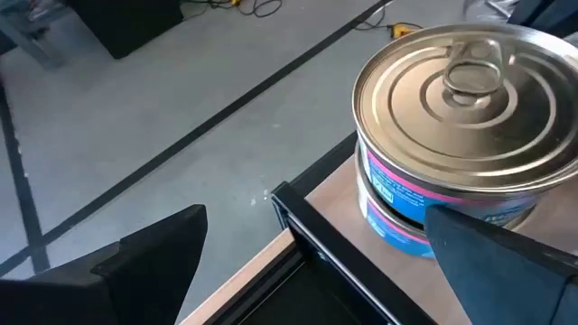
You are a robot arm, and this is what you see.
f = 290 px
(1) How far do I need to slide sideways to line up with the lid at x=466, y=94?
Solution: 2.3 in to the right to line up with the lid at x=466, y=94.
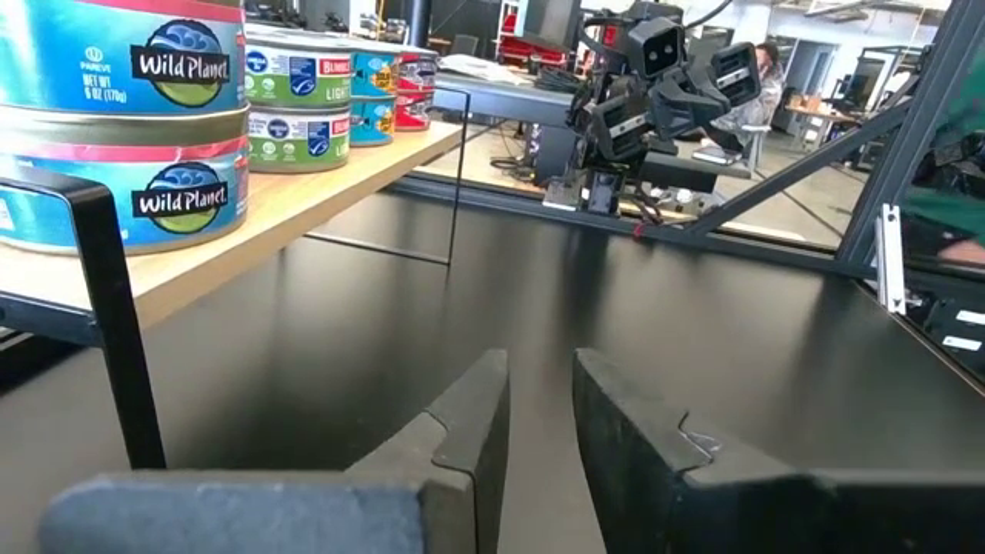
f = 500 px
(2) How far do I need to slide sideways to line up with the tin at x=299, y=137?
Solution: 4.5 in to the left to line up with the tin at x=299, y=137.
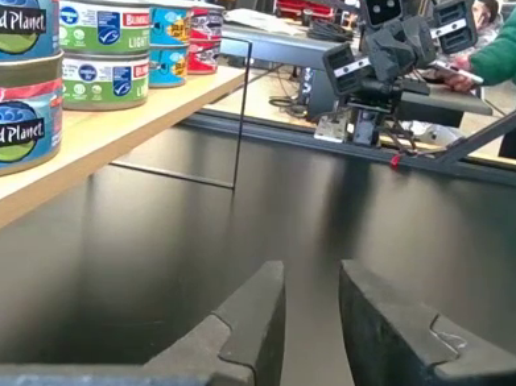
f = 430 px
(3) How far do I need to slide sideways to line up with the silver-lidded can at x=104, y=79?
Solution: 4.5 in to the left to line up with the silver-lidded can at x=104, y=79.
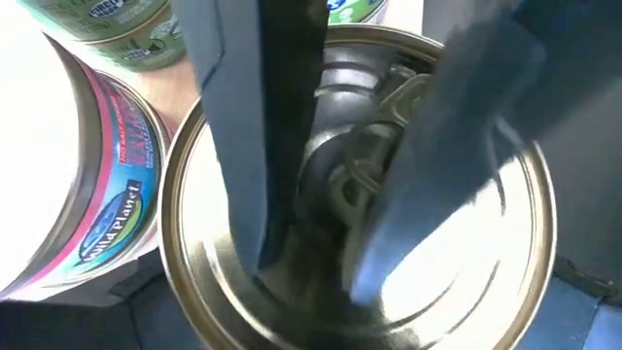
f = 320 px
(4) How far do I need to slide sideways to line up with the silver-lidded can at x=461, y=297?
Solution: 0.9 in to the right to line up with the silver-lidded can at x=461, y=297.
